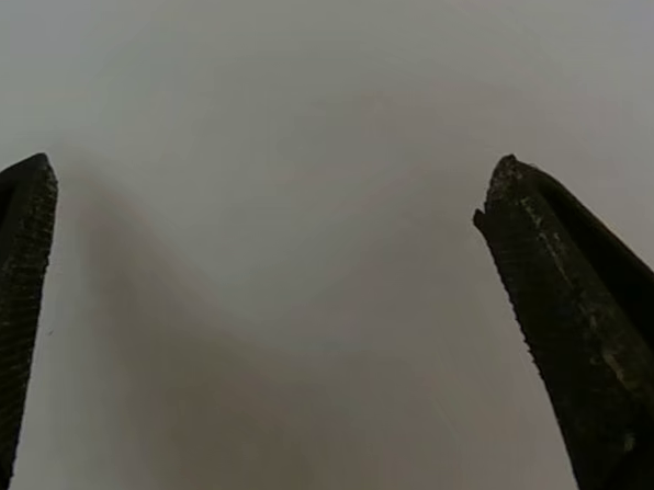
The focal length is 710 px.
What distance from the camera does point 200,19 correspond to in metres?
0.173

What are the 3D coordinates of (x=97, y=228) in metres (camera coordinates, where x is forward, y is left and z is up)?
(0.163, 0.055, 0.004)

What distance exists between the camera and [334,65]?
0.585 ft

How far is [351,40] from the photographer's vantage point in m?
0.180

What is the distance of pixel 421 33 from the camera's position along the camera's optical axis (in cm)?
18.2

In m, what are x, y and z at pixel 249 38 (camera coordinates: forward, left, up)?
(0.176, 0.020, 0.052)

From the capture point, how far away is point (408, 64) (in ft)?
0.593

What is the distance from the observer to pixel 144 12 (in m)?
0.170

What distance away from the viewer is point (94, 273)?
0.160 metres

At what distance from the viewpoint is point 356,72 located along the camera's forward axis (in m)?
0.179

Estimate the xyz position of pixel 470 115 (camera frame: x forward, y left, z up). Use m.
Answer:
(0.182, -0.035, 0.033)

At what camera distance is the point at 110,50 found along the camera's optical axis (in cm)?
16.8

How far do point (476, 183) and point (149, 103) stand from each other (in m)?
0.083
